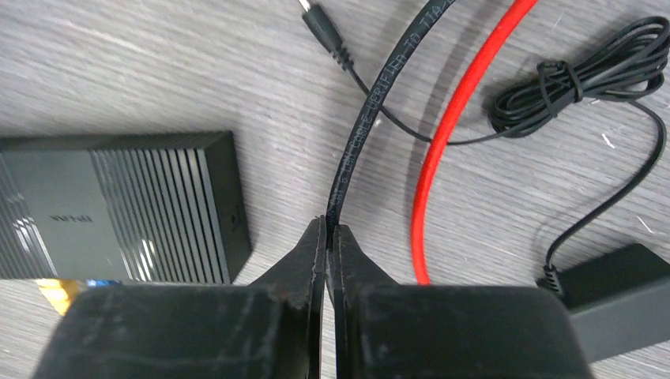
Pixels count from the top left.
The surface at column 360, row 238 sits seventeen centimetres from the camera.
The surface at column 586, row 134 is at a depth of fourteen centimetres.
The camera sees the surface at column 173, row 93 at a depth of fifteen centimetres.
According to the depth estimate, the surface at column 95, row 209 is fifteen centimetres from the camera.
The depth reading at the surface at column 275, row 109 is fifteen centimetres.
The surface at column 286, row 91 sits fifteen centimetres from the camera.
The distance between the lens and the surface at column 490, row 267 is seventeen centimetres.
